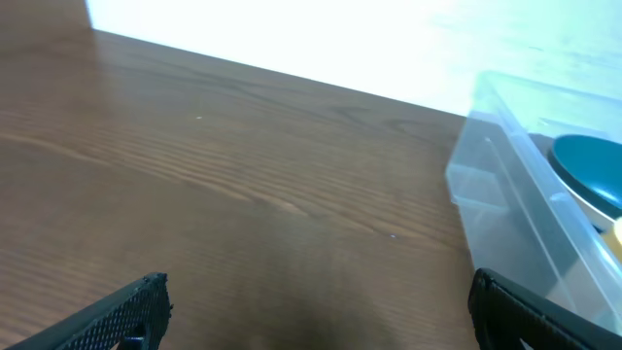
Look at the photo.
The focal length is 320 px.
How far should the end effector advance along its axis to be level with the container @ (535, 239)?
10.6 cm.
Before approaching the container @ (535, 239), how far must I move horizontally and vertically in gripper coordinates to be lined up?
Right 15.6 cm and down 6.4 cm.
